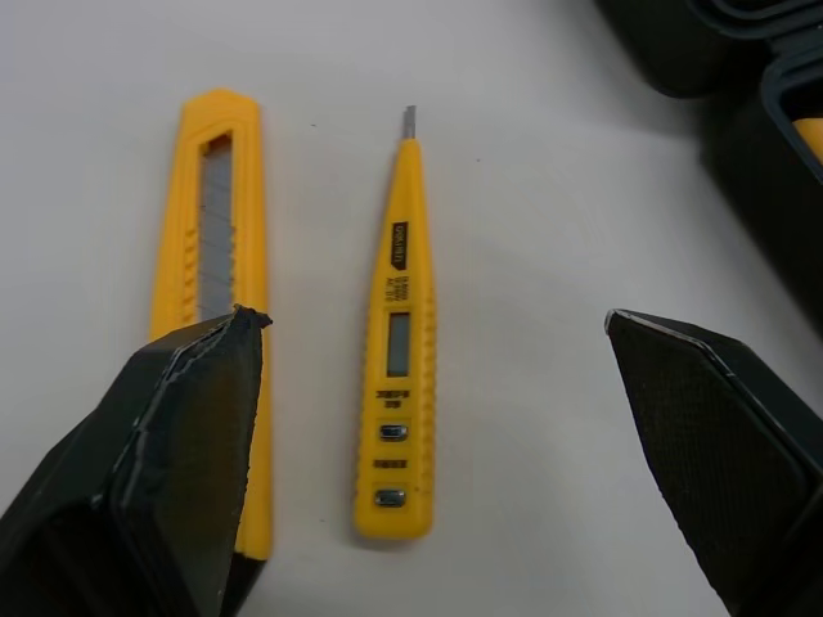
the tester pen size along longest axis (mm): 118
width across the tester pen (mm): 18
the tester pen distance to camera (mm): 137
